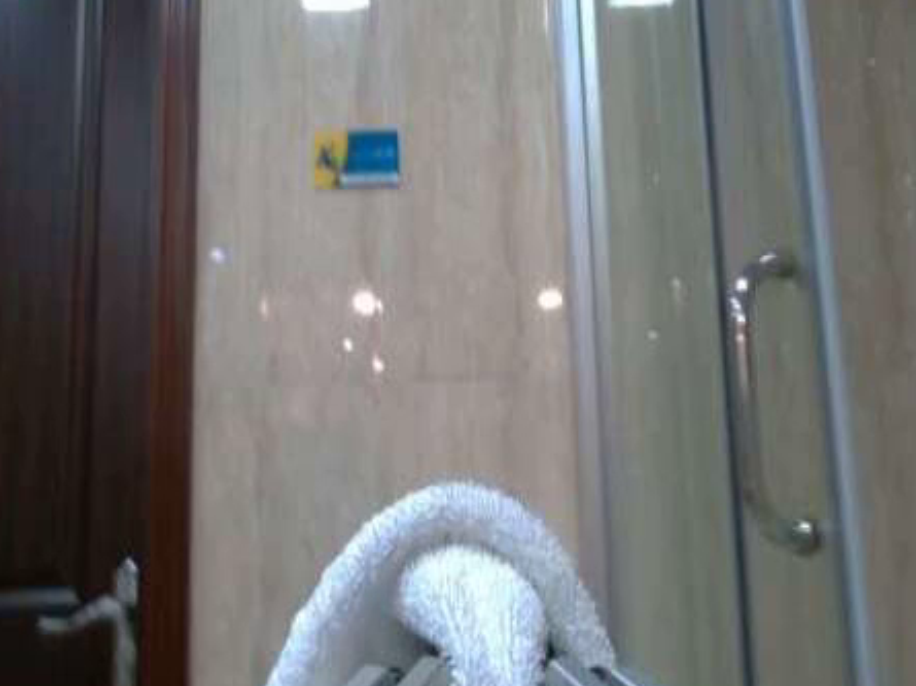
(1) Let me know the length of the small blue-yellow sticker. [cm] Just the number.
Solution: 11.8
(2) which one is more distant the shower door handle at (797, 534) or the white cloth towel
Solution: shower door handle
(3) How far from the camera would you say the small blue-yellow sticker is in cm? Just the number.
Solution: 94.2
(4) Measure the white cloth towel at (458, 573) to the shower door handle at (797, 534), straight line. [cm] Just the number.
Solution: 35.8
